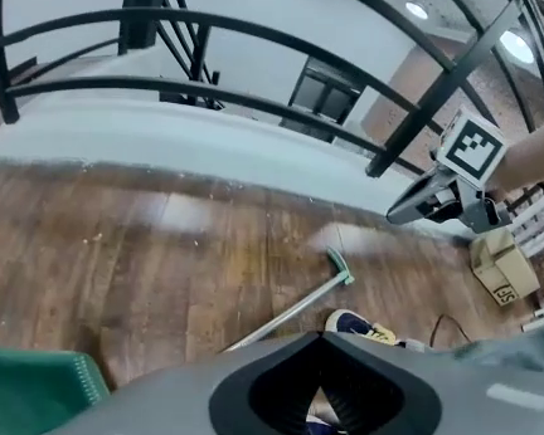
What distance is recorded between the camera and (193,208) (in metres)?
0.48

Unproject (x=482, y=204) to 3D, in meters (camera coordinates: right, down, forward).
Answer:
(0.249, -0.028, 0.146)

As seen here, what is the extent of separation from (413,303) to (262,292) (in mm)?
461

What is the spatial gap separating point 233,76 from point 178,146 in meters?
3.77

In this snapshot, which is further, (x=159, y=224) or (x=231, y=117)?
(x=231, y=117)

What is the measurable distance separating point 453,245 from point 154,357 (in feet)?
4.15

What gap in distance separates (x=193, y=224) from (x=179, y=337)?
0.813ft

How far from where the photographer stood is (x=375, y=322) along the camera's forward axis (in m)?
0.38

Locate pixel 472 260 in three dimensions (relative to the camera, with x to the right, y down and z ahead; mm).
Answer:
(1103, 207, 678)

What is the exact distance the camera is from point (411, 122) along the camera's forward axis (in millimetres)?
461

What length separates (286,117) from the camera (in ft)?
1.50

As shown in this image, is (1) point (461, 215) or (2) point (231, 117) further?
(2) point (231, 117)

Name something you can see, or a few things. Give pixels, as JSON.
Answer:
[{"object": "pan", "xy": [5, 399]}, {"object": "black railing", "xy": [226, 27]}]

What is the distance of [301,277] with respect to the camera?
42.7 centimetres

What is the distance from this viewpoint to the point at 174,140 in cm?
50.8

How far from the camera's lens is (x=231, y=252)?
427 millimetres

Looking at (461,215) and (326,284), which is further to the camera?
(326,284)

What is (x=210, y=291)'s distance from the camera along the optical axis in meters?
0.36
